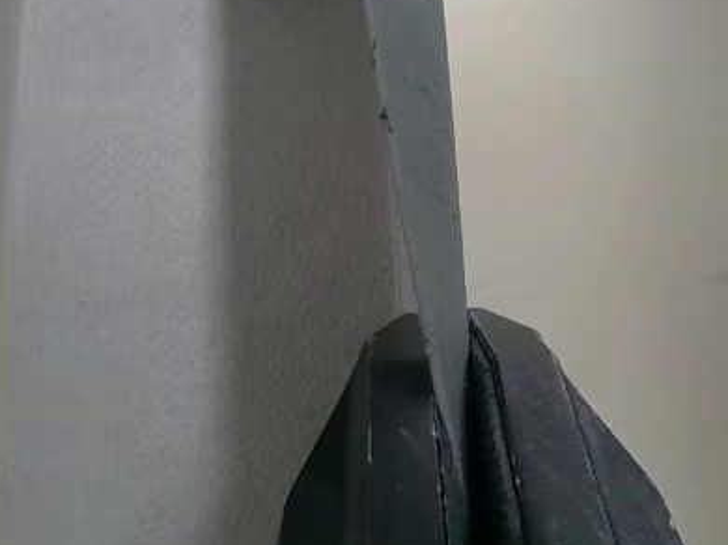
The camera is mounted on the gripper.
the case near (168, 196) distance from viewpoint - 11.6 cm
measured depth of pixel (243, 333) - 10.7 cm
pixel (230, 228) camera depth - 11.3 cm
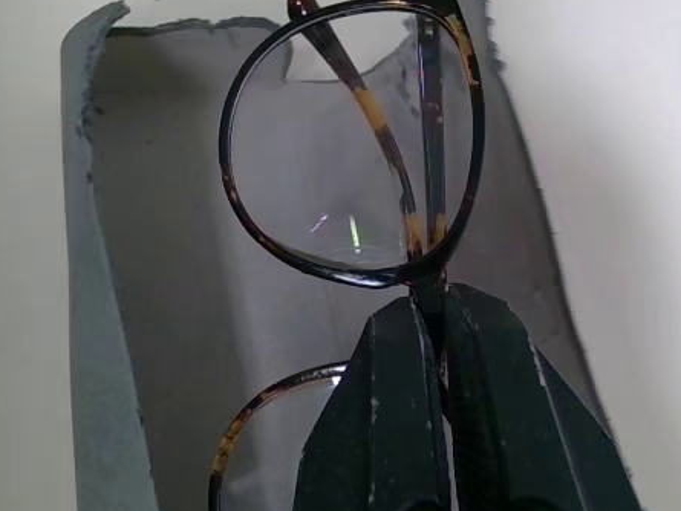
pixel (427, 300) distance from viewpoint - 9.4 cm
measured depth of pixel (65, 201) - 14.7 cm
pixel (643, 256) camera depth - 17.4 cm
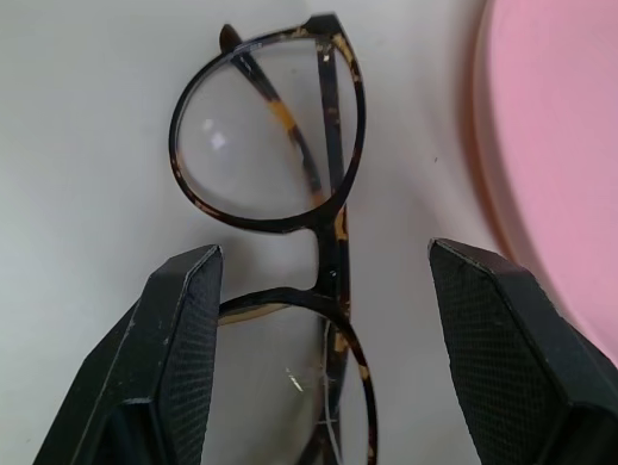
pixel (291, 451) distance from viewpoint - 11.3 cm
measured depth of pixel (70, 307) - 10.1 cm
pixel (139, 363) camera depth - 6.3 cm
